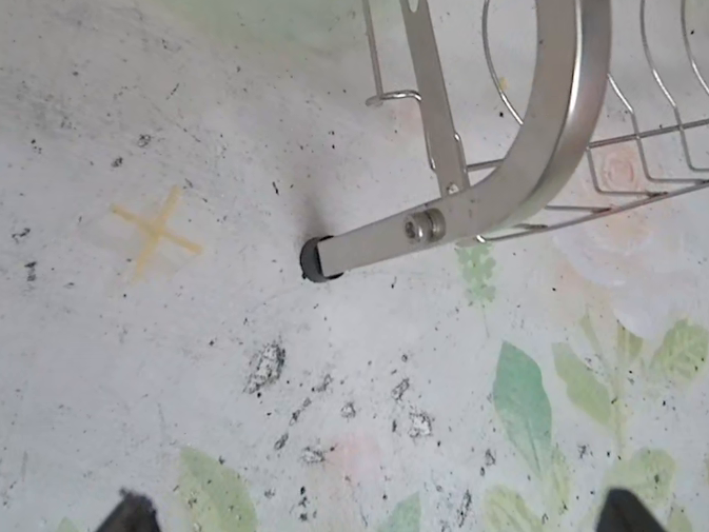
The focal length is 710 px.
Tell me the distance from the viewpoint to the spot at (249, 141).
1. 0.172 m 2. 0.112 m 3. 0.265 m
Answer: 3. 0.265 m
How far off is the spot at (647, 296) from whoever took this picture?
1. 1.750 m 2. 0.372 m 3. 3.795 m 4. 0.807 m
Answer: 2. 0.372 m
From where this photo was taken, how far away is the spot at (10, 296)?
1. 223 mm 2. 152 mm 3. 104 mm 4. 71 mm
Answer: 1. 223 mm
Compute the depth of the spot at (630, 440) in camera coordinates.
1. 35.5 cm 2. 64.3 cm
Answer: 1. 35.5 cm
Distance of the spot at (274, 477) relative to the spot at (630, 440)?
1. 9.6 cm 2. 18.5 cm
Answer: 2. 18.5 cm
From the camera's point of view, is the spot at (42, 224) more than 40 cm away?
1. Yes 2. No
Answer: 2. No
